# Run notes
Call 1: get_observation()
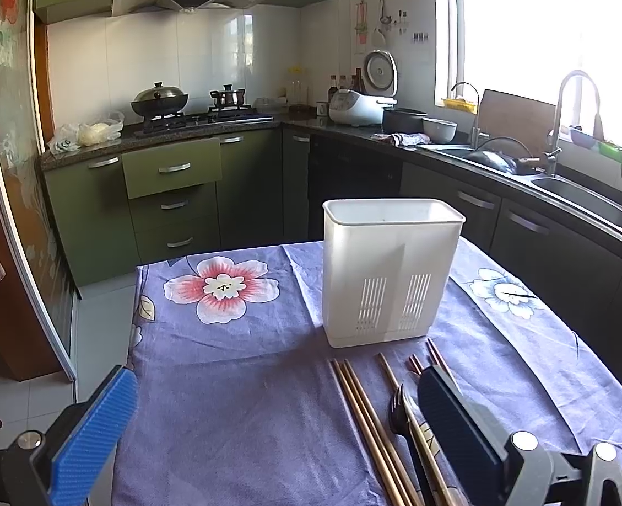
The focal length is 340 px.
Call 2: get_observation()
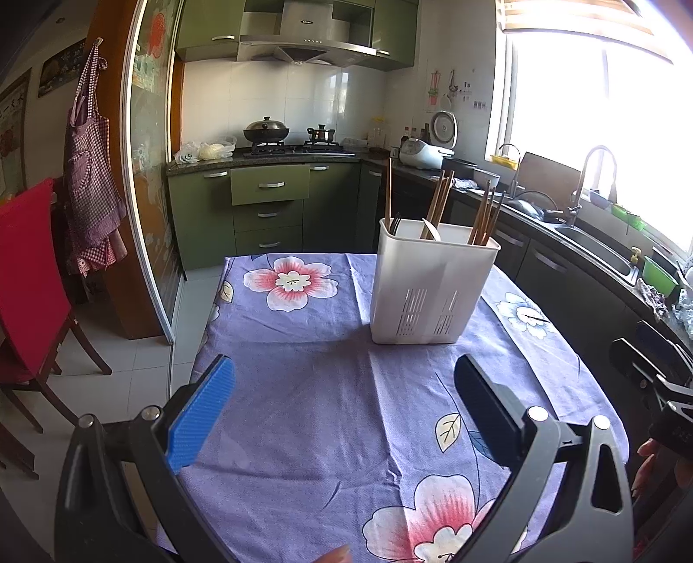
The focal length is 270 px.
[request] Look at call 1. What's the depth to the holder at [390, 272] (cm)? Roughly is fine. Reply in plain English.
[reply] 34 cm or so.
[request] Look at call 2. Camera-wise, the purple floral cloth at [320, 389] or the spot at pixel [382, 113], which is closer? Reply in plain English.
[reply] It looks like the purple floral cloth at [320, 389] is nearer.
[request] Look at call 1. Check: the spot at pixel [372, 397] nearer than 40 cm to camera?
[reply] yes
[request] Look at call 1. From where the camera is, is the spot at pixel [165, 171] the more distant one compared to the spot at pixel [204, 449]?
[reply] yes
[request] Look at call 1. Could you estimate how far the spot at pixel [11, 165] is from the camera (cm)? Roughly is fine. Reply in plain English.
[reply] It's roughly 86 cm from the lens.
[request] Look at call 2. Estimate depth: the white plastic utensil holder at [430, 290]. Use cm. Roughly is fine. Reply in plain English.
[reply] Estimated at 31 cm.
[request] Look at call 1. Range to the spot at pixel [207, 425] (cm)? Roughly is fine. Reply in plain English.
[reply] Looks like 28 cm.
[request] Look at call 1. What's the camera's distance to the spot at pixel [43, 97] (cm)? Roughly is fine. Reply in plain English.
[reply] The depth is 135 cm.
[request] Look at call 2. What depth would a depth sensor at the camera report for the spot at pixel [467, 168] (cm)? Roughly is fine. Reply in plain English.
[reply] It's roughly 119 cm from the lens.
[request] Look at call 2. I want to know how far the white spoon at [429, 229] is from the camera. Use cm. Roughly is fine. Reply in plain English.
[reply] Close to 29 cm.
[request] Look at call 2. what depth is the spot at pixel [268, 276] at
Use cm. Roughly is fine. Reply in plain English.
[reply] It's 48 cm away.
